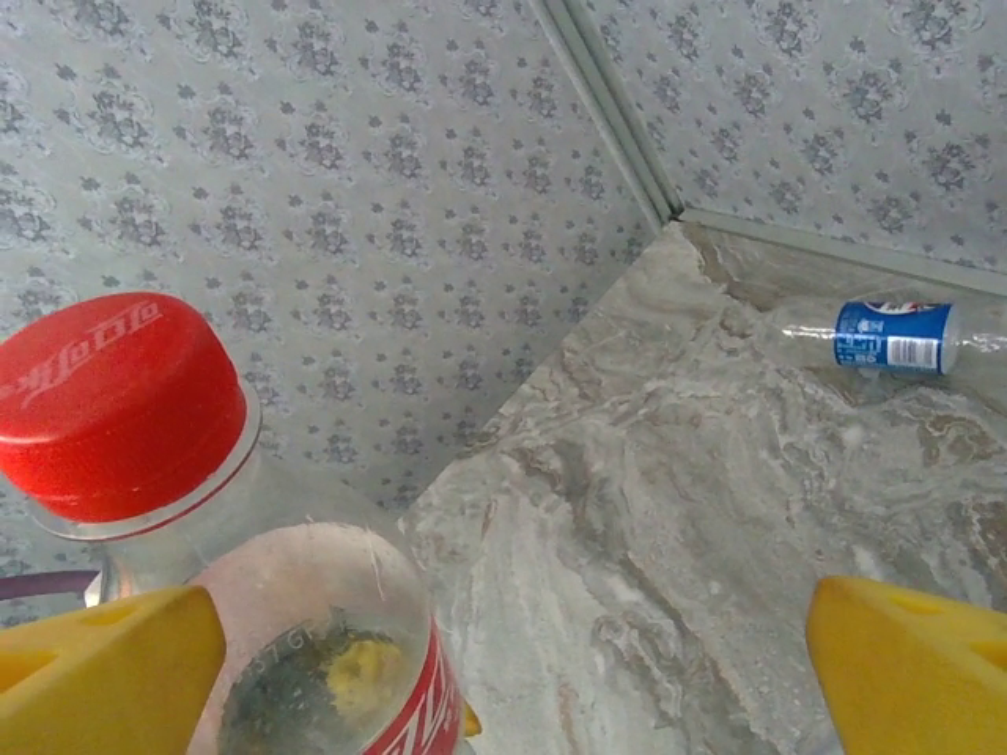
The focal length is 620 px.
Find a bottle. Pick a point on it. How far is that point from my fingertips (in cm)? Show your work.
Where the fingertips would meet: pixel (512, 610), depth: about 9.3 cm
Bottle: pixel (938, 338), depth: about 46.1 cm
Ahead = object depth - fingertip depth = 46.1 - 9.3 = 36.8 cm
Right of the fingertips: about 32.7 cm
Down from the fingertips: about -6.5 cm
Straight-line distance = sqrt(ahead^2 + right^2 + down^2) = sqrt(36.8^2 + 32.7^2 + (-6.5)^2) = 49.7 cm
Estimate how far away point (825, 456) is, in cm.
51.2
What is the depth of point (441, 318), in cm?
75.4
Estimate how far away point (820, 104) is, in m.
0.539
